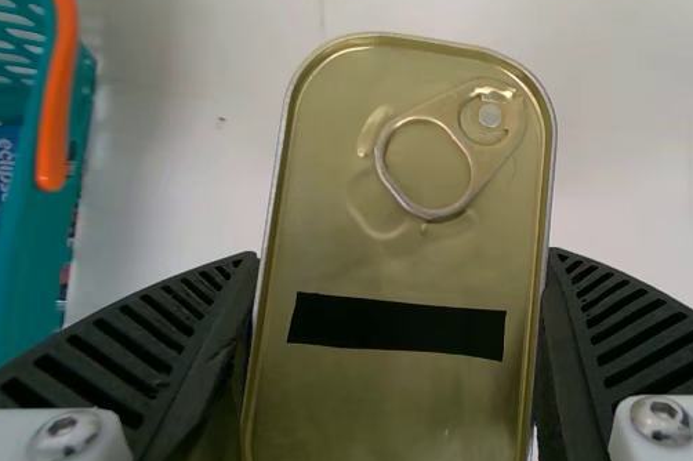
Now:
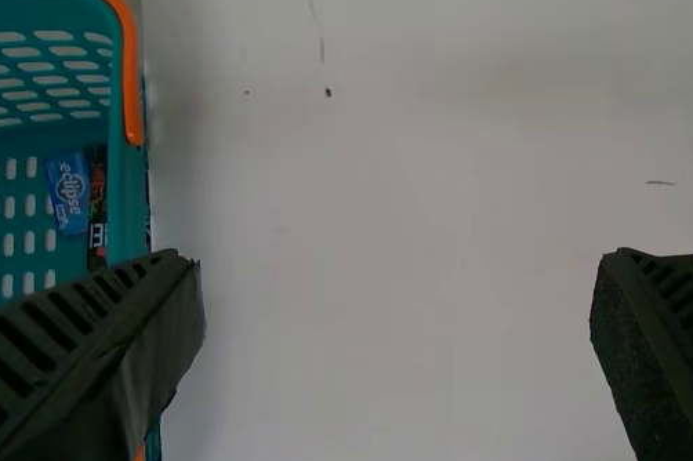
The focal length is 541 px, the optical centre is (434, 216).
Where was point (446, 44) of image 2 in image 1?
hidden
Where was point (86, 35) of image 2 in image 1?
[30, 6]
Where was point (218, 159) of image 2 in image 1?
[171, 201]
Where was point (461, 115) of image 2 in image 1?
hidden
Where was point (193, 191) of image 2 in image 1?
[132, 236]
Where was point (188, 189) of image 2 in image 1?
[126, 233]
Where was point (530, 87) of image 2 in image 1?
[574, 176]
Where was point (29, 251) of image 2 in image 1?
out of view
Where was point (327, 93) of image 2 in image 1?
hidden
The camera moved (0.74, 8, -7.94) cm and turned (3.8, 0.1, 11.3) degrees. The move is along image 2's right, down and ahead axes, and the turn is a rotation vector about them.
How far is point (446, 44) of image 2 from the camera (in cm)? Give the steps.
In image 1: hidden, so can't triangulate
Depth ≈ 41.2 cm
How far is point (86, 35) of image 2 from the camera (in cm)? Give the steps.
In image 1: (30, 6)
Lens distortion: small
Corrected for the turn = (30, 6) rotated by (-3.8, -0.1, -11.3) degrees = (7, 127)
Shift in y = 127 − 35 = 92 px
Pixels from centre = 127 − 216 = -89 px
Depth = (focal length × move down − pixels from centre × move ahead) / shift = (541 × 8 − (-89) × (-7.94)) / 92 = (4328 − 706.66) / 92 = 3621.34 / 92 = 39.4 cm
